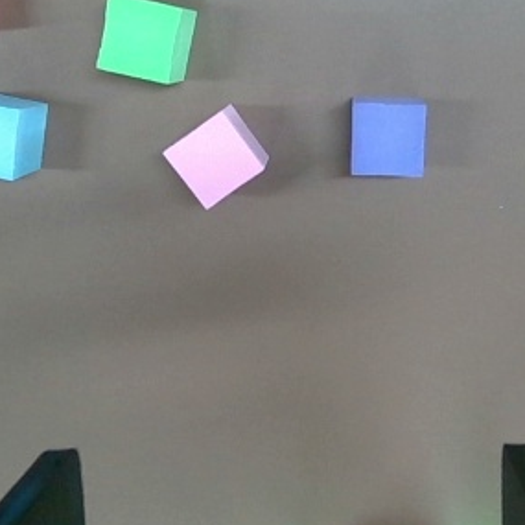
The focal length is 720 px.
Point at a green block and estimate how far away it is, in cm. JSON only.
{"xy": [148, 32], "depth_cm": 56.4}
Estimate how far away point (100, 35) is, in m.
0.62
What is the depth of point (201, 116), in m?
0.64
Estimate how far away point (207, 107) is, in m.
0.64
